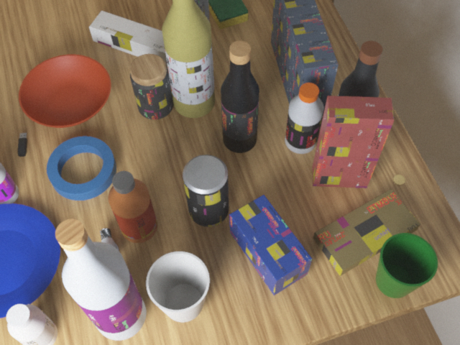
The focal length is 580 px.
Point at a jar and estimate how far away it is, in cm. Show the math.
Pixel: (152, 86)
Opposite edges: (144, 55), (160, 118)
Apparent size = sqrt((160 - 144)**2 + (118 - 55)**2) = 65 px
Real size ~ 11.8 cm
Distance = focal length * real size / apparent size = 580 * 11.8 / 65 = 105.3 cm
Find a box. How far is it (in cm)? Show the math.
Pixel: (127, 35)
Opposite edges: (126, 51), (136, 22)
Apparent size = sqrt((136 - 126)**2 + (51 - 22)**2) = 31 px
Real size ~ 5.8 cm
Distance = focal length * real size / apparent size = 580 * 5.8 / 31 = 108.5 cm
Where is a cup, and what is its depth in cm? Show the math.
Pixel: (405, 264)
Opposite edges: (376, 279), (430, 246)
Apparent size = sqrt((430 - 376)**2 + (279 - 246)**2) = 63 px
Real size ~ 9.4 cm
Distance = focal length * real size / apparent size = 580 * 9.4 / 63 = 86.5 cm
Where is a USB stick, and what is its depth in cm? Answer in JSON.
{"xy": [22, 144], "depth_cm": 100.4}
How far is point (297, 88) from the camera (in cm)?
96.0
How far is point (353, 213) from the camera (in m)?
0.92
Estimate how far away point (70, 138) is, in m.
1.02
